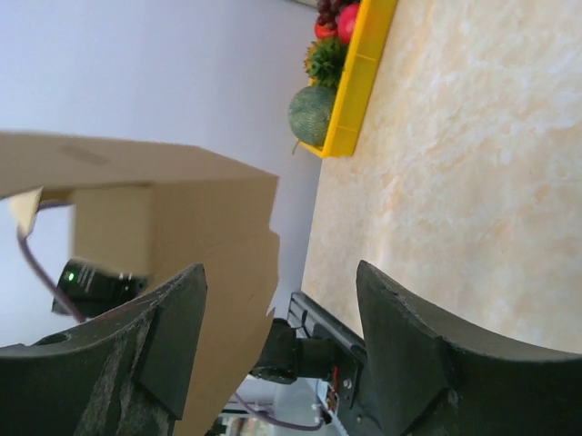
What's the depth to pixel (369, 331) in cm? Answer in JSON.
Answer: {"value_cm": 12.6}
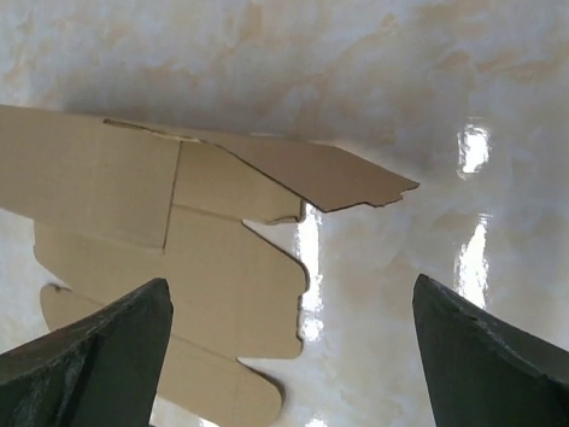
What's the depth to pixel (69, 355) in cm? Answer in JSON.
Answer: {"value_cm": 8.6}
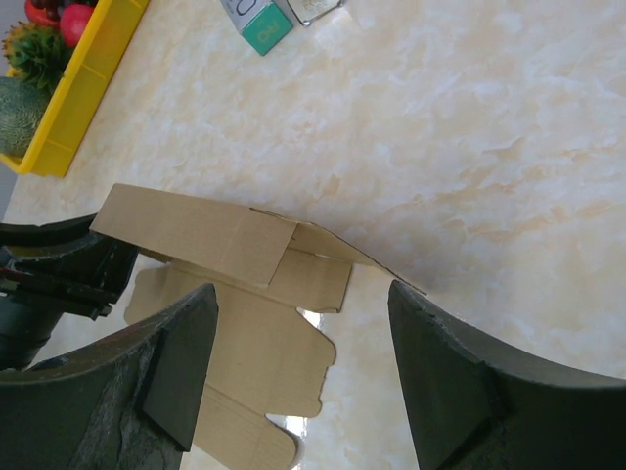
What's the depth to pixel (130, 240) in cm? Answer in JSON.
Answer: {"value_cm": 30.4}
